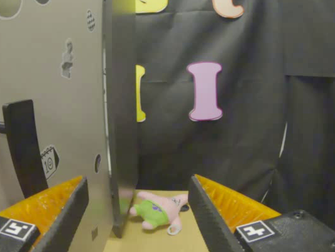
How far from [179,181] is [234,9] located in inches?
41.72

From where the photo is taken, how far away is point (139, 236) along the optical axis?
625 mm

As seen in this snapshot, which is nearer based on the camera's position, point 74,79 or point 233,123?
point 74,79

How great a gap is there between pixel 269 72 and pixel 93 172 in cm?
93.2

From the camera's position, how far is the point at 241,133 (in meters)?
1.00

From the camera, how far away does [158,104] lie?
0.96 m

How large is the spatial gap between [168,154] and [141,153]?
0.445ft

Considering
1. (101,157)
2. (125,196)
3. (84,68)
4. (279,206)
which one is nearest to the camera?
(84,68)

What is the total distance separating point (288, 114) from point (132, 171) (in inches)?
32.28

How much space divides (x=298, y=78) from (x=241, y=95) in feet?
1.04

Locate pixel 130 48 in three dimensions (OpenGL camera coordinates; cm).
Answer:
(-10.9, 27.2, -58.1)

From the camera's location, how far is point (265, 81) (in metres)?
0.92

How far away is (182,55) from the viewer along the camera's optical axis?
2.936 ft

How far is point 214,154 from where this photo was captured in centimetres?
103.3

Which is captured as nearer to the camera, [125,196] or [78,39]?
[78,39]

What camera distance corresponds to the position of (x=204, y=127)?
3.250 feet

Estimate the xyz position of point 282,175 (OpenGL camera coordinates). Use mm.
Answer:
(625, -315, -958)

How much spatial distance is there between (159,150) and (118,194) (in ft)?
1.70

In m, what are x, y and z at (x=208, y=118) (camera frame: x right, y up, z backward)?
(0.200, 0.040, -0.976)

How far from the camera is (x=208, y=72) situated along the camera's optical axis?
0.92m

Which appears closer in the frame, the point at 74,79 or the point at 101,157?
the point at 74,79

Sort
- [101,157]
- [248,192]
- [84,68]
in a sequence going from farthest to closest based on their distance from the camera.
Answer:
[248,192] → [101,157] → [84,68]

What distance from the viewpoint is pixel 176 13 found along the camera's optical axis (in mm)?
841
